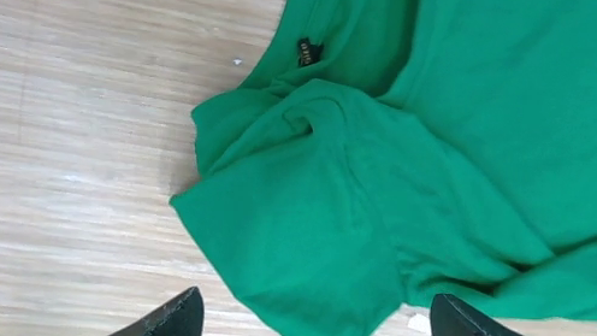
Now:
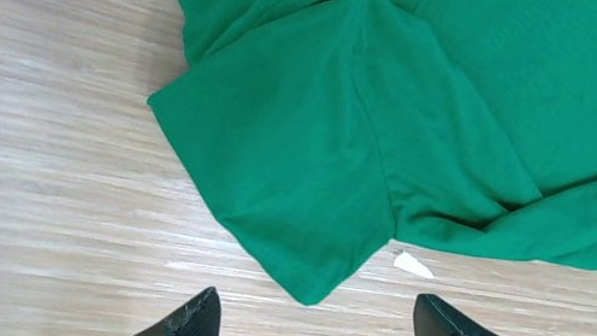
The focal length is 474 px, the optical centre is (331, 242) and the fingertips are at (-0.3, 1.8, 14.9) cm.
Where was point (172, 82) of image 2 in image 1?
[188, 189]
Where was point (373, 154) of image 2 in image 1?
[378, 230]
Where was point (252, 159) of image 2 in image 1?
[263, 245]
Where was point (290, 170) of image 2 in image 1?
[300, 251]
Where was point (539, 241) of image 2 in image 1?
[554, 300]
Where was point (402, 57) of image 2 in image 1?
[394, 147]
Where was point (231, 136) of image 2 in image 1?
[243, 227]
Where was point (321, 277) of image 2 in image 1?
out of view
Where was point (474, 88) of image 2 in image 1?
[470, 164]
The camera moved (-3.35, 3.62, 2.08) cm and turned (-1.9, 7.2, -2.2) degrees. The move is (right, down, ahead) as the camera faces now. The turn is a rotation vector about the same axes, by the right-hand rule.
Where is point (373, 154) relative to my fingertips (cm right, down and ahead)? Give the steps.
Match in image 1: (378, 230)
Lens distortion: small
Without the rotation = (378, 230) rotated by (1.9, -7.2, 2.2) degrees = (319, 215)
Shift in y = 215 - 154 = 61 px
Pixels from centre = 215 - 242 = -27 px
Depth = (focal length * move down - pixels from centre * move ahead) / shift = (474 * 3.62 - (-27) * 2.08) / 61 = (1715.88 - (-56.16)) / 61 = 1772.04 / 61 = 29.0 cm
Right of the camera = (x - centre x) * depth / focal length = (373 - 331) * 29.0 / 474 = 2.6 cm
Down from the camera = (y - centre y) * depth / focal length = (154 - 242) * 29.0 / 474 = -5.4 cm
From the fingertips = (right, down, depth) - fingertips = (2.6, -5.4, 29.0) - (-0.3, 1.8, 14.9) = (2.9, -7.2, 14.1) cm
Between the fingers? no
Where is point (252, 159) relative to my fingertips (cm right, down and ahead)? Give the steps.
Match in image 1: (263, 245)
Lens distortion: small
Without the rotation = (263, 245) rotated by (1.9, -7.2, 2.2) degrees = (201, 225)
Shift in y = 225 - 159 = 66 px
Pixels from centre = 225 - 242 = -17 px
Depth = (focal length * move down - pixels from centre * move ahead) / shift = (474 * 3.62 - (-17) * 2.08) / 66 = (1715.88 - (-35.36)) / 66 = 1751.24 / 66 = 26.5 cm
Right of the camera = (x - centre x) * depth / focal length = (252 - 331) * 26.5 / 474 = -4.4 cm
Down from the camera = (y - centre y) * depth / focal length = (159 - 242) * 26.5 / 474 = -4.6 cm
From the fingertips = (right, down, depth) - fingertips = (-4.4, -4.6, 26.5) - (-0.3, 1.8, 14.9) = (-4.1, -6.4, 11.6) cm
Between the fingers? no
